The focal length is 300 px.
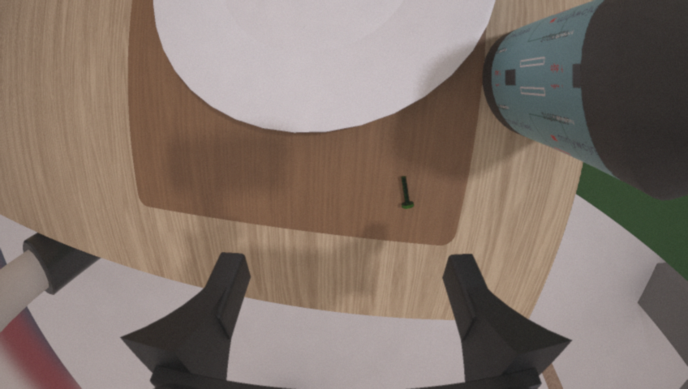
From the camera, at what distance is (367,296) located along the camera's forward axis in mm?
197

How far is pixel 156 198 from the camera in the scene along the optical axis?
0.193m

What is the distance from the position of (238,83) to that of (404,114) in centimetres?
9.0

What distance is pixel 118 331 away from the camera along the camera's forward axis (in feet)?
5.545

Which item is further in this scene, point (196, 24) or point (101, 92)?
point (101, 92)

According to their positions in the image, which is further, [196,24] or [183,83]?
[183,83]

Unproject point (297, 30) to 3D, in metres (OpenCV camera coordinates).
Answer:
(-0.025, -0.087, 0.140)

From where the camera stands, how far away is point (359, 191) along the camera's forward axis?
171mm

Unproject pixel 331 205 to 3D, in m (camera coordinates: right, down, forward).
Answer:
(-0.007, 0.007, 0.176)

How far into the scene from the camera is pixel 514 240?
0.169 metres

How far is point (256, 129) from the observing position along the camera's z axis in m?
0.166

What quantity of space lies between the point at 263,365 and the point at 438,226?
67.24 inches

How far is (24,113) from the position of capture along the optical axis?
0.188 meters

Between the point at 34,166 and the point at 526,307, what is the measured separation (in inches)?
20.28

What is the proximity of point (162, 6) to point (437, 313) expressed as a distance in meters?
0.272

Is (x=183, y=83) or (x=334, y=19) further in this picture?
(x=183, y=83)

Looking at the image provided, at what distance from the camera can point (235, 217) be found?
188 millimetres
